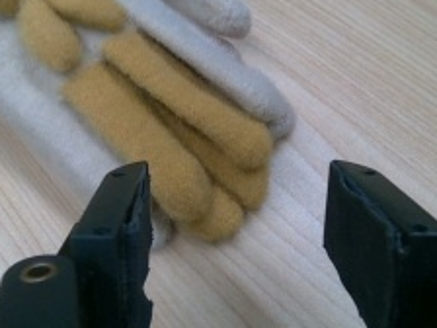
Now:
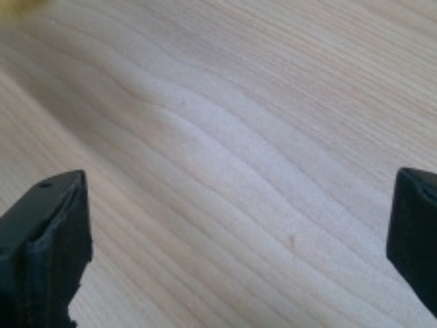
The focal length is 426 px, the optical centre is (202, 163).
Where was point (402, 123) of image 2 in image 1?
[433, 114]
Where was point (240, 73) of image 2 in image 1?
[278, 48]
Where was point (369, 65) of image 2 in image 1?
[403, 53]
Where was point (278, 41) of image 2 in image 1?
[315, 19]
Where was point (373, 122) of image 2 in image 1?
[406, 109]
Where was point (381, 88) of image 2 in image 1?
[414, 77]
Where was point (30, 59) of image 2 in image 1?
hidden
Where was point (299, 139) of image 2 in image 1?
[335, 120]
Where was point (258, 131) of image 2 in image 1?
[295, 109]
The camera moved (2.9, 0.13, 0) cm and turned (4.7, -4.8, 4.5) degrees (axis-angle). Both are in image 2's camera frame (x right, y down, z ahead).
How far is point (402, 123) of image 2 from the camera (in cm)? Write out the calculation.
Same point in image 1: (433, 114)
Lens distortion: small
Without the rotation = (433, 114) rotated by (-4.7, 4.8, -4.5) degrees = (476, 127)
Disparity in x = 476 − 402 = 74 px
Pixels from centre = 476 − 202 = 274 px
Depth = (focal length × move right − pixels from centre × move ahead) ÷ disparity = (426 × 2.9 − 274 × 0) ÷ 74 = (1235.4 − 0) ÷ 74 = 1235.4 ÷ 74 = 16.7 cm
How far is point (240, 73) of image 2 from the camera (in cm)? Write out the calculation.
Same point in image 1: (278, 48)
Lens distortion: small
Without the rotation = (278, 48) rotated by (-4.7, 4.8, -4.5) degrees = (306, 76)
Disparity in x = 306 − 240 = 66 px
Pixels from centre = 306 − 202 = 104 px
Depth = (focal length × move right − pixels from centre × move ahead) ÷ disparity = (426 × 2.9 − 104 × 0) ÷ 66 = (1235.4 − 0) ÷ 66 = 1235.4 ÷ 66 = 18.7 cm
